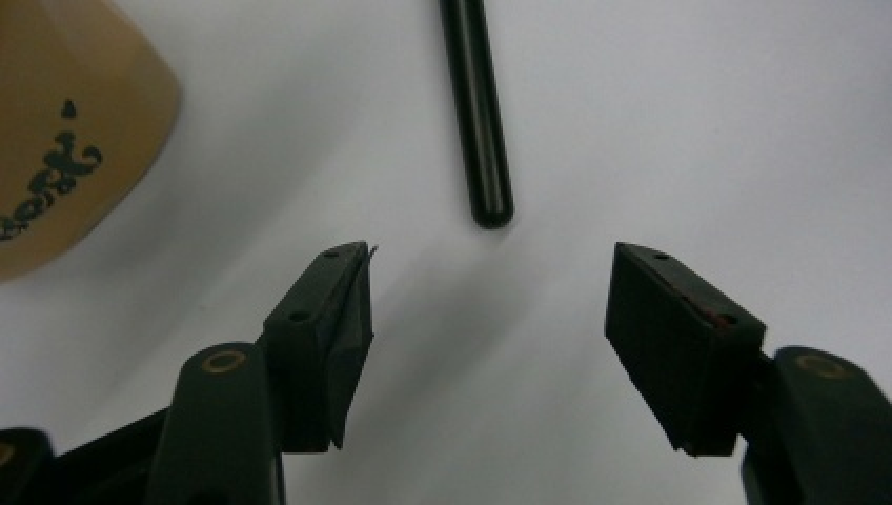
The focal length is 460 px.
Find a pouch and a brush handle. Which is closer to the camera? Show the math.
Pouch: pixel (64, 135), depth ~ 8.5 cm
Brush handle: pixel (478, 116), depth ~ 11.9 cm
Compare the depths: 8.5 < 11.9
Closer: pouch
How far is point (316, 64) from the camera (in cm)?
12.5
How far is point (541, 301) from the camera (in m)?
0.133
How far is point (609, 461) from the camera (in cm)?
13.7
